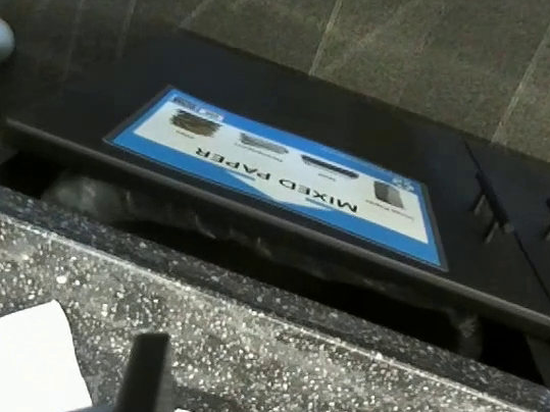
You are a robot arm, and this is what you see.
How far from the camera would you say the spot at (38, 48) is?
around 1.237 m
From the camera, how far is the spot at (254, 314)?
around 0.401 m
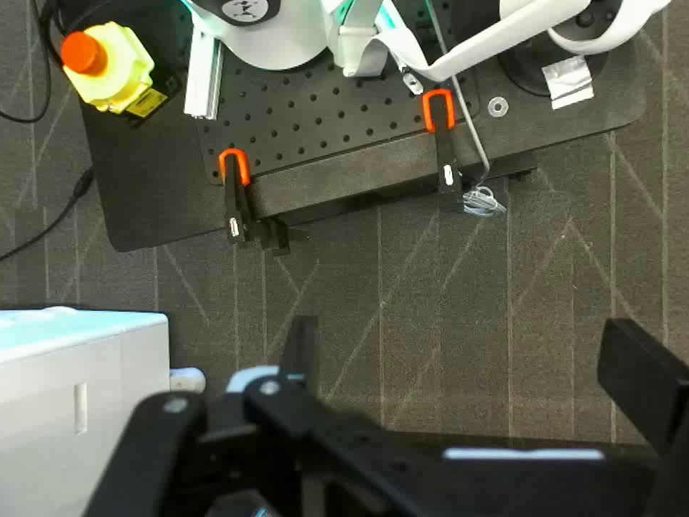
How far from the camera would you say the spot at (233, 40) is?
around 0.536 m
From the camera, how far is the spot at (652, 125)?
around 1.134 m
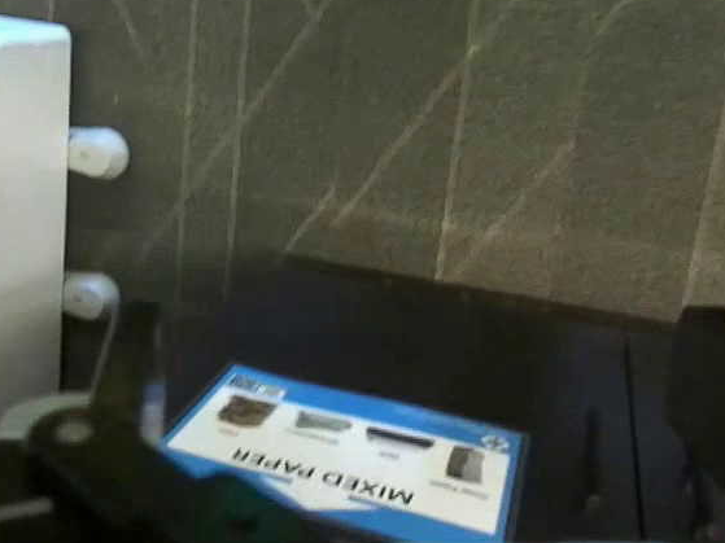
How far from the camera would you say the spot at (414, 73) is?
around 1.256 m
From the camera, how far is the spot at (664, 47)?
around 1.180 m
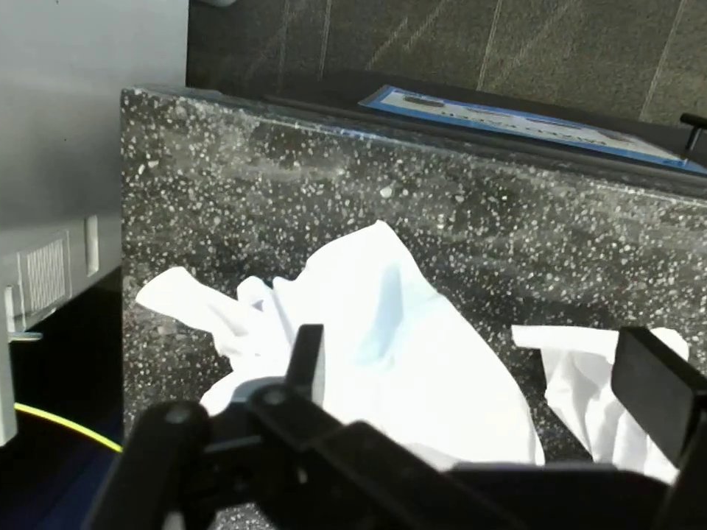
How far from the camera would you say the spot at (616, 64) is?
around 0.974 m
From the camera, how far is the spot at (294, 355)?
around 0.135 m
